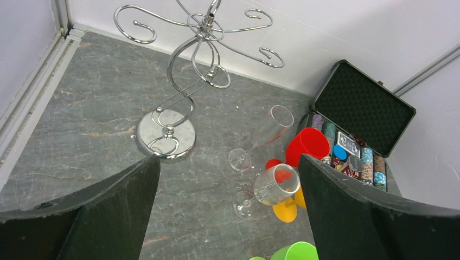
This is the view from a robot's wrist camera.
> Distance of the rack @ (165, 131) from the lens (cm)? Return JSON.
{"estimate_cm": 55.6}
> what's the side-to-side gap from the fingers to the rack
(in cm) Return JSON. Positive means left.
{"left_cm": 15.9}
